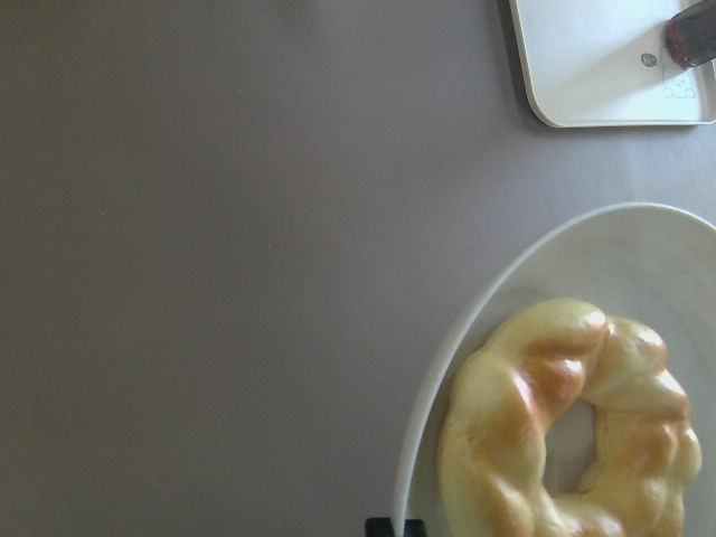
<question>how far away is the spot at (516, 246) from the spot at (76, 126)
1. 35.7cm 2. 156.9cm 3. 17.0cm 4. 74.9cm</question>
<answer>1</answer>
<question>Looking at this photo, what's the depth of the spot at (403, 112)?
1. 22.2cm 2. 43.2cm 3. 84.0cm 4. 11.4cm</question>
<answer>2</answer>
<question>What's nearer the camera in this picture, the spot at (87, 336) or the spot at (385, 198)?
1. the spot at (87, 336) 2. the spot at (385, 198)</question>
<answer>1</answer>
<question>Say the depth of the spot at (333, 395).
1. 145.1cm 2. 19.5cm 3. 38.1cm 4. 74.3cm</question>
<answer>3</answer>
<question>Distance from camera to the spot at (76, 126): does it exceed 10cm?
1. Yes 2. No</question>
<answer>1</answer>
